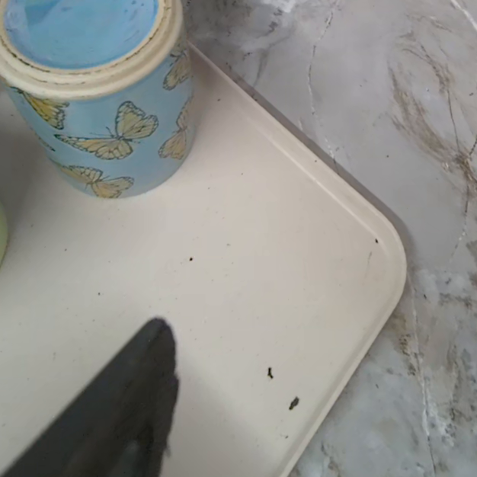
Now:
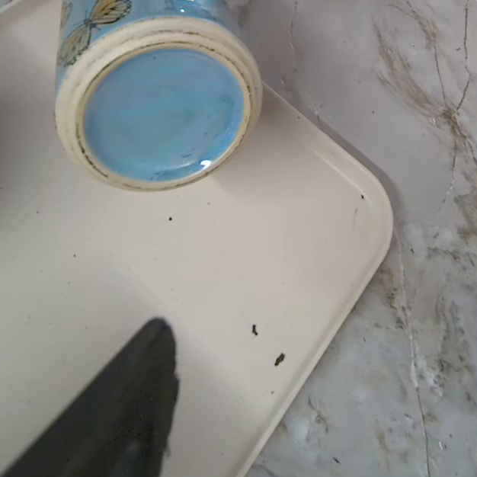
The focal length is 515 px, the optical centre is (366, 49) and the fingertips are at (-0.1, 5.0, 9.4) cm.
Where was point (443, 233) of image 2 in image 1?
[455, 279]
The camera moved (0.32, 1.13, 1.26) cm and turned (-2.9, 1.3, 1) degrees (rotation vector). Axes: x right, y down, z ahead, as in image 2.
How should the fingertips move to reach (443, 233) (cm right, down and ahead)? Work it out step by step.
Same point in image 1: (455, 279)
Lens distortion: small, but non-square pixels can throw off triangulation
Depth by eye ~ 31.4 cm
Right of the camera ~ 4.7 cm
Down from the camera ~ 10.5 cm
Offset = (right, down, depth) - fingertips = (4.7, 10.5, 31.4) - (-0.1, 5.0, 9.4) = (4.8, 5.5, 22.0) cm
Would closing now pinch that exact spot? no
